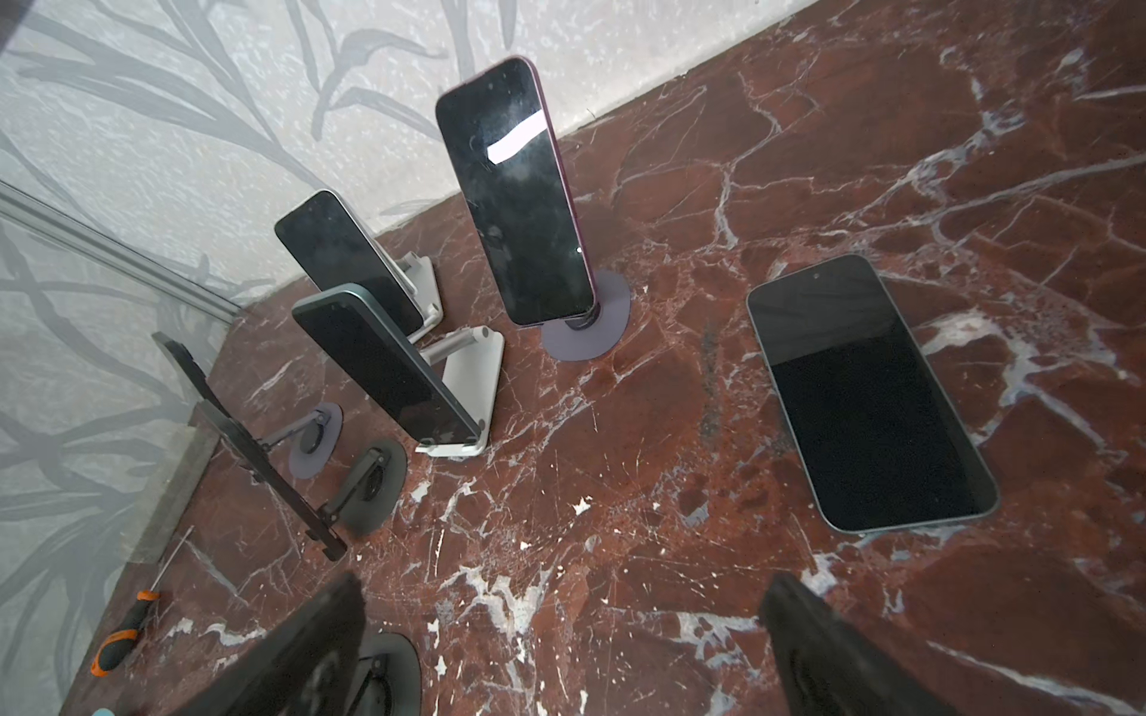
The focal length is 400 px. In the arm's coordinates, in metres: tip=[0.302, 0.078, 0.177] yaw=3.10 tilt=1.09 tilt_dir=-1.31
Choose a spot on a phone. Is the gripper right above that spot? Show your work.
Phone: pixel (893, 463)
Going straight down, the gripper lands at: (703, 607)
Error right in the picture ≈ 0.105 m
Error up in the picture ≈ 0.056 m
Picture right, in the arm's axes = (cos(yaw), sin(yaw)) = (cos(3.10), sin(3.10)) = (-0.999, 0.042)
Picture up, in the arm's axes = (-sin(yaw), cos(yaw)) = (-0.042, -0.999)
Move = error right × picture right + error up × picture up = 0.105 × (-0.999, 0.042) + 0.056 × (-0.042, -0.999) = (-0.107, -0.052) m
Goal = tip + move = (0.302, 0.078) + (-0.107, -0.052) = (0.195, 0.026) m
Distance to move = √((-0.107)² + (-0.052)²) = 0.119 m
Lined up (within 0.02 m)? 0.119 ≥ 0.02, so no
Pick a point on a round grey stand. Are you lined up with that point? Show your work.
Round grey stand: pixel (570, 344)
Going straight down, the gripper lands at: (703, 607)
Error right in the picture ≈ -0.075 m
Error up in the picture ≈ 0.181 m
Picture right, in the arm's axes = (cos(yaw), sin(yaw)) = (cos(3.10), sin(3.10)) = (-0.999, 0.042)
Picture up, in the arm's axes = (-sin(yaw), cos(yaw)) = (-0.042, -0.999)
Move = error right × picture right + error up × picture up = -0.075 × (-0.999, 0.042) + 0.181 × (-0.042, -0.999) = (0.067, -0.184) m
Goal = tip + move = (0.302, 0.078) + (0.067, -0.184) = (0.369, -0.106) m
Distance to move = √(0.067² + (-0.184)²) = 0.196 m
Lined up (within 0.02 m)? 0.196 ≥ 0.02, so no
